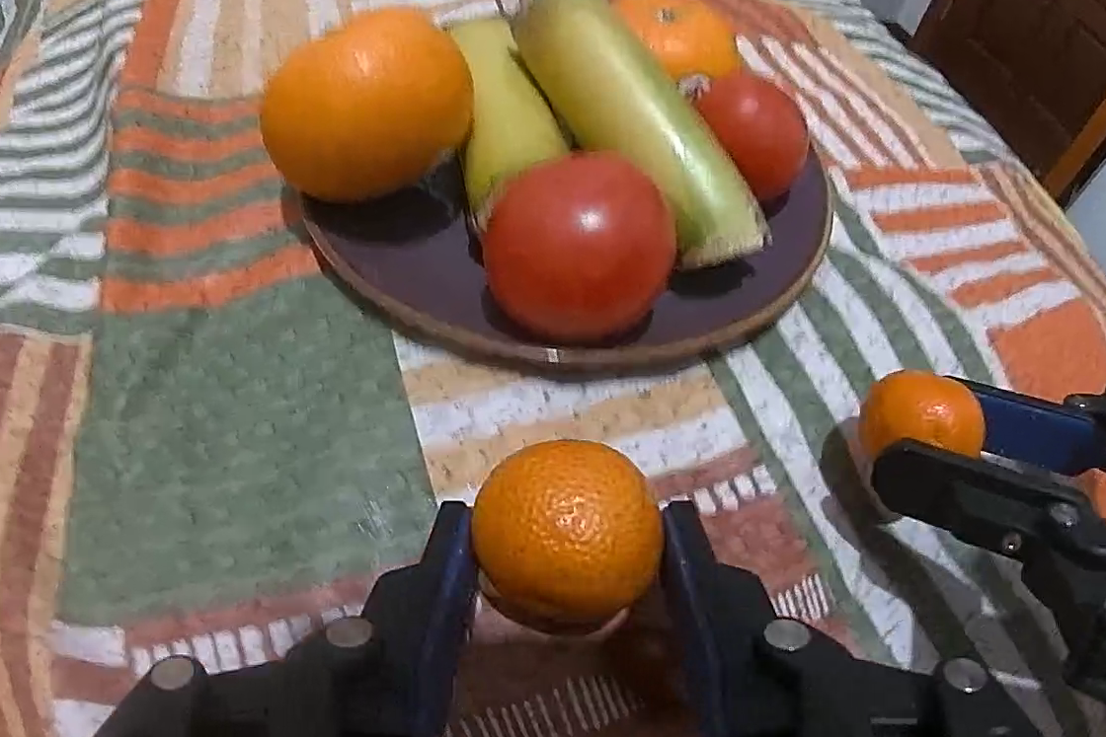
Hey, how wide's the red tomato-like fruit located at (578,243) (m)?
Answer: about 0.048 m
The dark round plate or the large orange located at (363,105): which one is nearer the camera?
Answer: the large orange
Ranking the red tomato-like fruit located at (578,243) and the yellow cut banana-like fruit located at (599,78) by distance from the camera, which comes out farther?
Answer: the yellow cut banana-like fruit
